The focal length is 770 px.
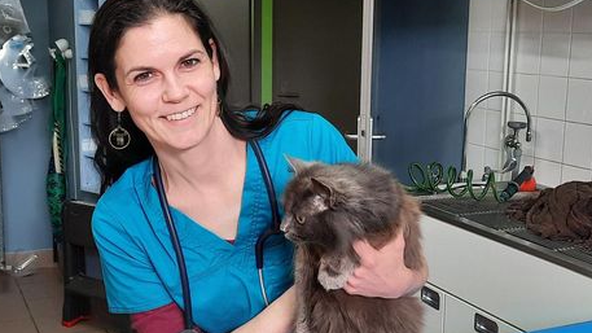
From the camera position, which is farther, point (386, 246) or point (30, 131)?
point (30, 131)

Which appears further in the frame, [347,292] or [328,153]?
[328,153]

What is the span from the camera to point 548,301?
2090 mm

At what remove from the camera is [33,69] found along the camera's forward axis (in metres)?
4.55

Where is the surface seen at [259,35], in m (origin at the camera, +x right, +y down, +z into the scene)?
(-0.26, -0.93, 5.50)

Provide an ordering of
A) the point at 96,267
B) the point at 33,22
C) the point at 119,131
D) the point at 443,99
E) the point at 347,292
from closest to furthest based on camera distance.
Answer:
the point at 347,292
the point at 119,131
the point at 443,99
the point at 96,267
the point at 33,22

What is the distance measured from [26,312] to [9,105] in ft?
4.20

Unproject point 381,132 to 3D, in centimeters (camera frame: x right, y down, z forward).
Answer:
(34, -13, 302)

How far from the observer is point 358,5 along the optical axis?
5.15 metres

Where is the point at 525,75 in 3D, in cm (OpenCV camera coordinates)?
(88, -35, 296)

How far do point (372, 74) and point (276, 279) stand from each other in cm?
166

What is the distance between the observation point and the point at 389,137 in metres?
3.06

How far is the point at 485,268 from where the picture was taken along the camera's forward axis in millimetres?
2316

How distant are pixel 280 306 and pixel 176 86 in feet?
1.26

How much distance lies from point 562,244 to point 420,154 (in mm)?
1070

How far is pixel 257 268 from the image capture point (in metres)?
1.35

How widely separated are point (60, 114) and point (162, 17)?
323 cm

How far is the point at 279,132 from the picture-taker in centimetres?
142

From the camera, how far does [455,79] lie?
3.21m

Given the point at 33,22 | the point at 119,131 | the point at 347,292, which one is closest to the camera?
the point at 347,292

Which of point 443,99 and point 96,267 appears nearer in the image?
point 443,99

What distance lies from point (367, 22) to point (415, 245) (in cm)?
171

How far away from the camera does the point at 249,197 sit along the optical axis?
1.37m
